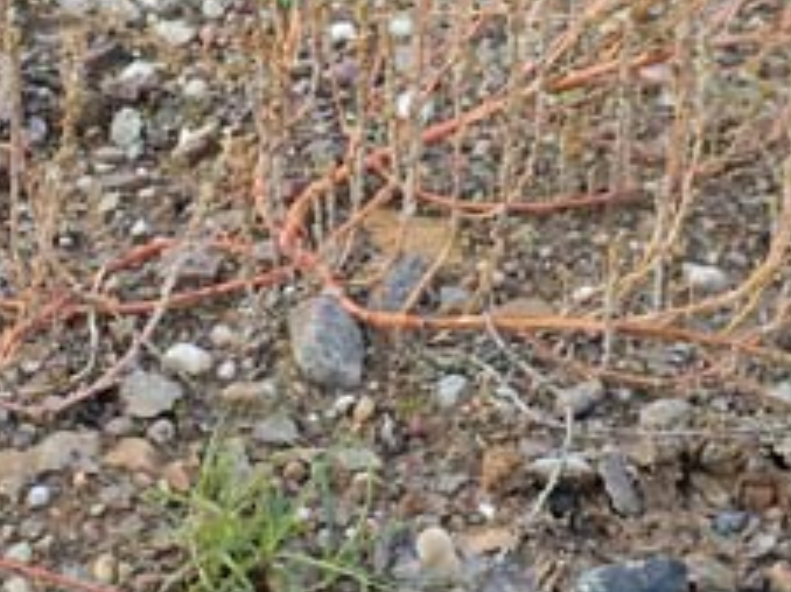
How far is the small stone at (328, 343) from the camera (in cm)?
349.6
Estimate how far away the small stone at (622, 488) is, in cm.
332.0
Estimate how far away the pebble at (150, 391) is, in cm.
346.7
